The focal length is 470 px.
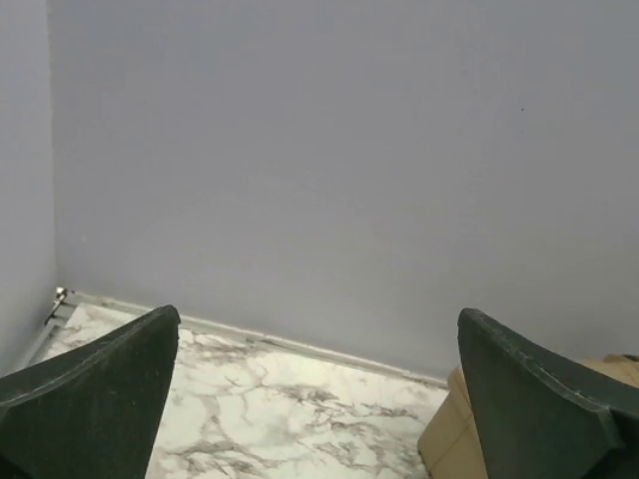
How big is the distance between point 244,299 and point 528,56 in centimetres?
54.7

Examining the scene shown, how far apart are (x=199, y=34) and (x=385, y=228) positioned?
35.8cm

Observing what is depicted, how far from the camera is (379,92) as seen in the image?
1.944ft

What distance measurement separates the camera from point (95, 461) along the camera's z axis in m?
0.098

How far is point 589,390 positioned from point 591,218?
707 mm

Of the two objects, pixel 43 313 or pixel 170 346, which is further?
pixel 43 313

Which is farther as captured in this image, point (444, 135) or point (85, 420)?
point (444, 135)

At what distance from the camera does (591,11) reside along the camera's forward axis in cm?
53.1

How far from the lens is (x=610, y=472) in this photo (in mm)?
63

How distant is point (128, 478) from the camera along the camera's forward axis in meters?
0.112

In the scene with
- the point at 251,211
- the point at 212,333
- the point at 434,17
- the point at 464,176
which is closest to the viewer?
the point at 434,17

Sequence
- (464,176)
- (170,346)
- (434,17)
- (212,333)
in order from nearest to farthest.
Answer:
(170,346), (434,17), (464,176), (212,333)

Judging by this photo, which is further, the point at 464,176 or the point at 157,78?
the point at 464,176

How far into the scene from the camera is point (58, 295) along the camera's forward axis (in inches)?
30.43

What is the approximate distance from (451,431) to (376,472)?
0.130 m

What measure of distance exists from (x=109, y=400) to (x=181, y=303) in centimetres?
72.5

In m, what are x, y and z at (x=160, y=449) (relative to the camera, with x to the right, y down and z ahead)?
(-0.207, 0.275, 0.607)

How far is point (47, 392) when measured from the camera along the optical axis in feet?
0.273

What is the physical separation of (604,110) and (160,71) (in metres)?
0.564

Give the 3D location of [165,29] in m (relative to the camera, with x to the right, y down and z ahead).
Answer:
(-0.179, -0.245, 0.562)

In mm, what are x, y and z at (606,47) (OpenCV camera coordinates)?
(342, -230, 551)

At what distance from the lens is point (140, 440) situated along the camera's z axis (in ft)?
0.392

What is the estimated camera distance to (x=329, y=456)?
67.3 cm
